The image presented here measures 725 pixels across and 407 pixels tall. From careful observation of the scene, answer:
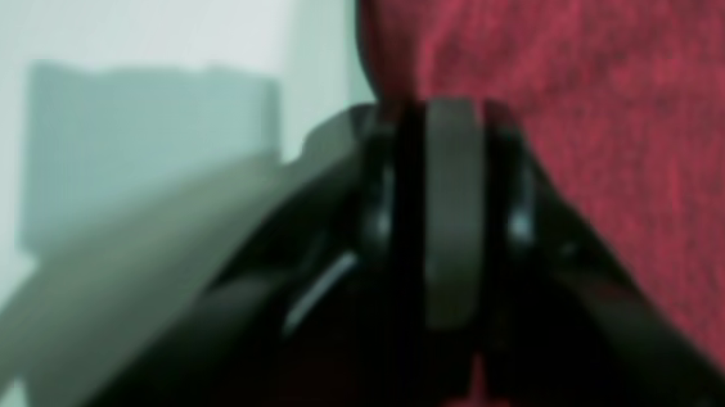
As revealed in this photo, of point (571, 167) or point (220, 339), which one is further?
point (571, 167)

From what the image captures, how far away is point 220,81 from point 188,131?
0.035 ft

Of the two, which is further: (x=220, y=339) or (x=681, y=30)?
(x=681, y=30)

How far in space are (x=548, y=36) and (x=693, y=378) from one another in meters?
0.080

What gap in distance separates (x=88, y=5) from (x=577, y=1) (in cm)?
8.9

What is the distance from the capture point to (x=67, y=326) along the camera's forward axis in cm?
11.8

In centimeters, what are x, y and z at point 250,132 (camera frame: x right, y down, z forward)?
(-1.9, -1.2, 12.5)

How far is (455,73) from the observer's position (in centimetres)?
12.3

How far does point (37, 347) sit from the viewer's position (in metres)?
0.117

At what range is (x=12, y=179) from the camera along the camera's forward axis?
0.402 ft

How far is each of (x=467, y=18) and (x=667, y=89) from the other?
4.1cm

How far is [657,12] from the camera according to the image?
0.426 ft

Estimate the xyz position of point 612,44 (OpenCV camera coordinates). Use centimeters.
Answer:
(4.8, -3.0, 12.8)

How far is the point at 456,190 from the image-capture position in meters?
0.095

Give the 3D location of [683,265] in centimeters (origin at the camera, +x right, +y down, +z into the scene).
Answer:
(5.8, 1.1, 12.0)

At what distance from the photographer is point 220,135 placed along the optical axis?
12.5 centimetres

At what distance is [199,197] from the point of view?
0.402ft

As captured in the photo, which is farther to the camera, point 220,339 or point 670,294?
point 670,294

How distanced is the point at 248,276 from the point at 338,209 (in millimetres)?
16

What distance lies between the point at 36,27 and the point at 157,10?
2.0 cm

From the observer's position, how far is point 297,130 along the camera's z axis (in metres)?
0.125
